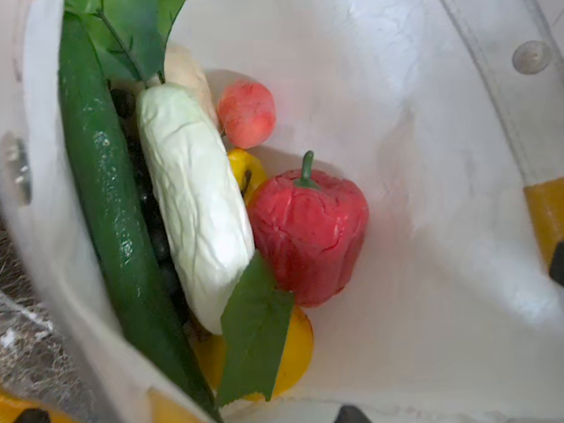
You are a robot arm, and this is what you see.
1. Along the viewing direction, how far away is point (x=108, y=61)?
Point (x=108, y=61) sits about 19.7 cm away.
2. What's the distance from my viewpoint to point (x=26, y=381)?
21.7 cm from the camera.
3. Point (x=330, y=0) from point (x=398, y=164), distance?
9.2 cm or so.
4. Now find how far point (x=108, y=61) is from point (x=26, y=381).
It's about 17.3 cm.
